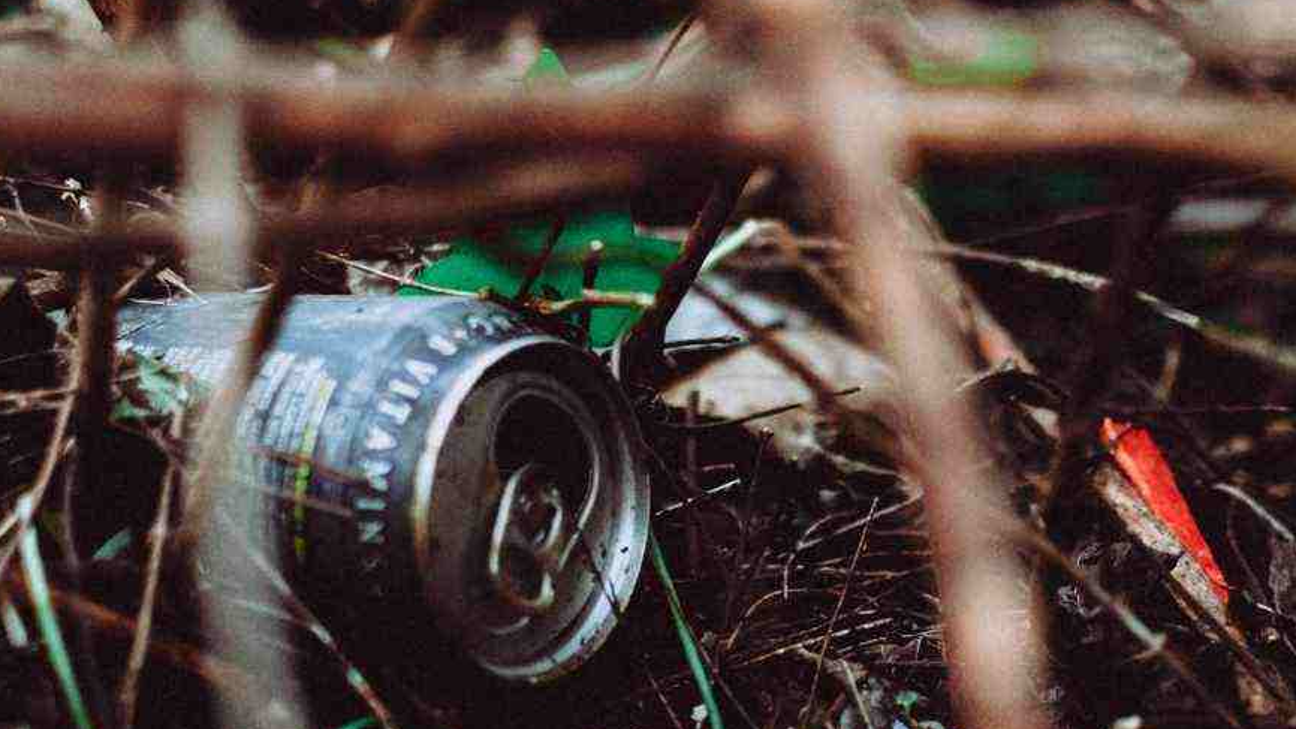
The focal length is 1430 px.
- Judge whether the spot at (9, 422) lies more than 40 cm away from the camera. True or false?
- false
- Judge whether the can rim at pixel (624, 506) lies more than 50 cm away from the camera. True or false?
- false
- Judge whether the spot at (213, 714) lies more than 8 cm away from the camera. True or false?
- true
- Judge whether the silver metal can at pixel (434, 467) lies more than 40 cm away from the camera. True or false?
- false
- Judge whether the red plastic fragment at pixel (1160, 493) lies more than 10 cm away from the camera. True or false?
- true
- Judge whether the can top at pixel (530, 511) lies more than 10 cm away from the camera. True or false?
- true
